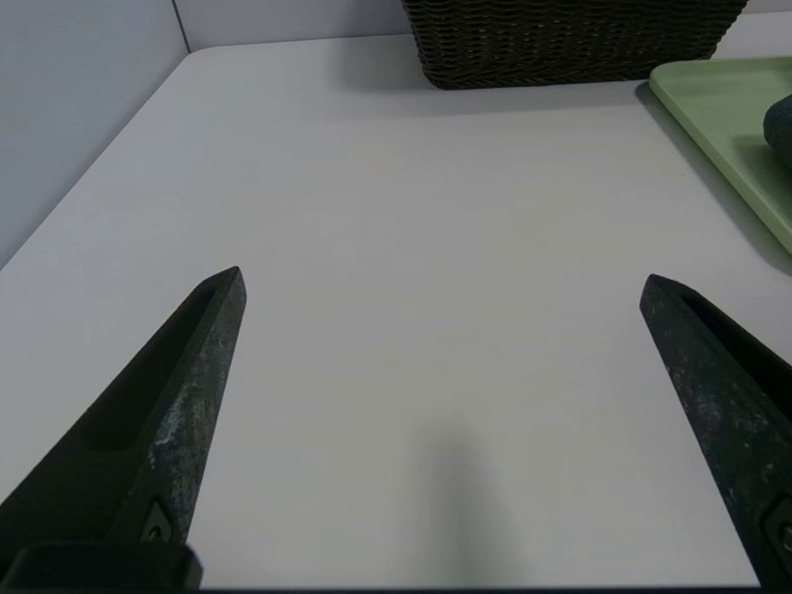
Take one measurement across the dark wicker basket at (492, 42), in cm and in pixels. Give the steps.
Actual span ≈ 23.5 cm
Opposite edges: (416, 44), (715, 44)
Span in the image = 715 − 416 = 299 px
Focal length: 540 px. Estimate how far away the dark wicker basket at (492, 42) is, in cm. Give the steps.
Depth = focal length × actual span / span in the image = 540 × 23.5 / 299 = 42.4 cm
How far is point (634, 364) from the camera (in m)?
0.22
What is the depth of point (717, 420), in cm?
9.4
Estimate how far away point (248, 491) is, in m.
0.19
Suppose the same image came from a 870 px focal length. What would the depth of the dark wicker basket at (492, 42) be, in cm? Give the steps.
Depth = focal length × actual span / span in the image = 870 × 23.5 / 299 = 68.4 cm
